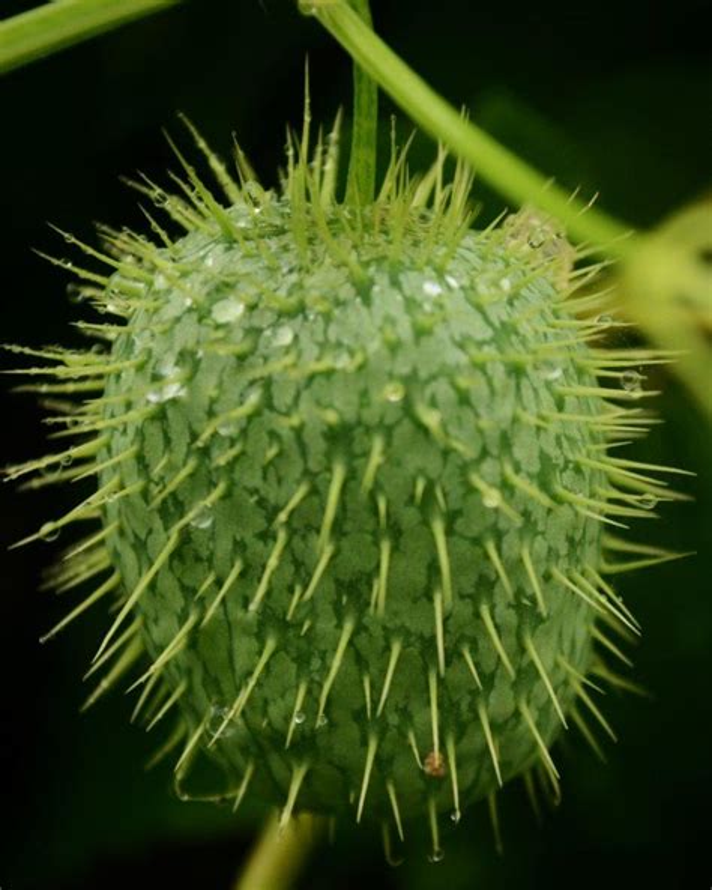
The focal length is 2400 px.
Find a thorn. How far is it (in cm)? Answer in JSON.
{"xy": [335, 666], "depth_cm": 15.1}
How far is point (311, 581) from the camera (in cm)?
15.1
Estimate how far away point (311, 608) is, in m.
0.15
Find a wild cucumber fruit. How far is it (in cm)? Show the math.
Pixel: (350, 487)
Edge pixels: (242, 163), (434, 848)
Apparent span = sqrt((434 - 242)^2 + (848 - 163)^2) = 711 px
Actual span ≈ 4.6 cm
Depth = focal length * actual span / apparent span = 2400 * 4.6 / 711 = 15.5 cm
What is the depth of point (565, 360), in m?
0.16
